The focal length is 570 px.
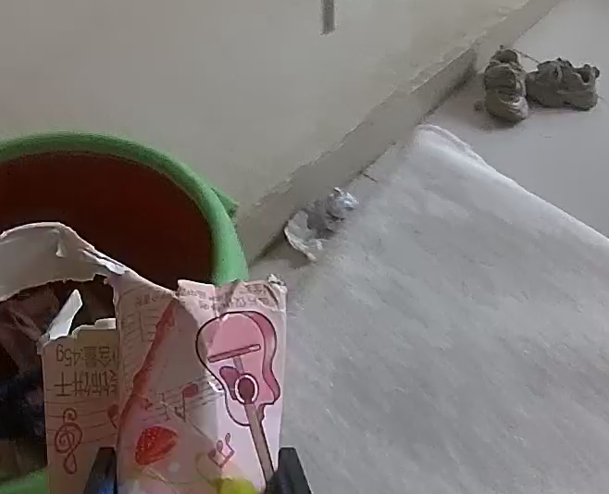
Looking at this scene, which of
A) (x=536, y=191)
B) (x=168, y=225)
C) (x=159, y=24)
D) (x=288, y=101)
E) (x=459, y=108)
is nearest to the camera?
(x=168, y=225)

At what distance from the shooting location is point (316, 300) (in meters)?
0.284

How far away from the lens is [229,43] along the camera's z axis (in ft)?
1.940

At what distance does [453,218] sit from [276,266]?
54.4cm

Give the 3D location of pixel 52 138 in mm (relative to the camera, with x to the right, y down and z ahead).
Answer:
(-157, -73, 333)

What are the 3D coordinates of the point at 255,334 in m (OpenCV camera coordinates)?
(-0.010, 0.017, 0.111)

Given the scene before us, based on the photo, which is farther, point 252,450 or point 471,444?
point 471,444

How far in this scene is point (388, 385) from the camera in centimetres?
25.7

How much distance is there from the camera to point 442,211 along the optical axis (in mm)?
320

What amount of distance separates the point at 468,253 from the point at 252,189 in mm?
506

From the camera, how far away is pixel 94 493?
0.087 meters

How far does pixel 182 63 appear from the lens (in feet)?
1.822

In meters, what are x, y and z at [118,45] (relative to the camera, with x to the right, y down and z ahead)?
(-0.162, -0.190, 0.482)

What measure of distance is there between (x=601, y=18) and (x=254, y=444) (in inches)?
66.98

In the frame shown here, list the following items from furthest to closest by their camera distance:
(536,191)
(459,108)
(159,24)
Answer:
(459,108), (536,191), (159,24)

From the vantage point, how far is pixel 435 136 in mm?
362

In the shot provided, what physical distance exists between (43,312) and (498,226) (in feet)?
1.024

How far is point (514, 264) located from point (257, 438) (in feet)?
0.765

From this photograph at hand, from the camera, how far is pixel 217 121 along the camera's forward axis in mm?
648

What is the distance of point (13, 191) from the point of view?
1.131 feet

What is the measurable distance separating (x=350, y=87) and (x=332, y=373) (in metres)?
0.649

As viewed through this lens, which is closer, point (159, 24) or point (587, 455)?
point (587, 455)
